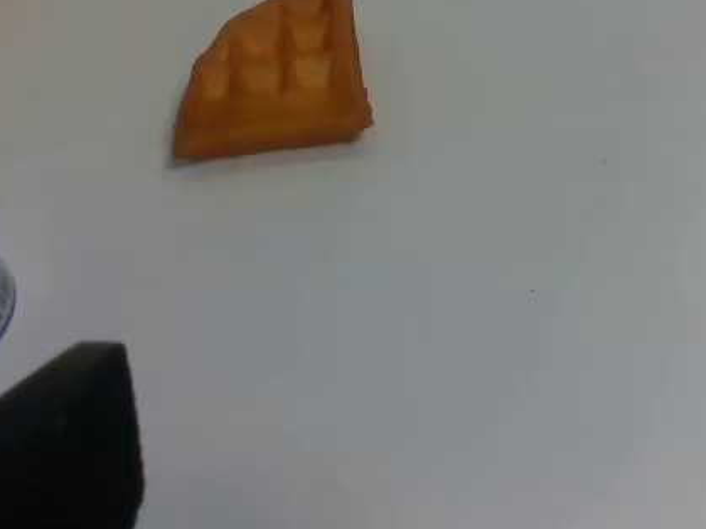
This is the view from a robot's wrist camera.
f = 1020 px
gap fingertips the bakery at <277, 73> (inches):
14
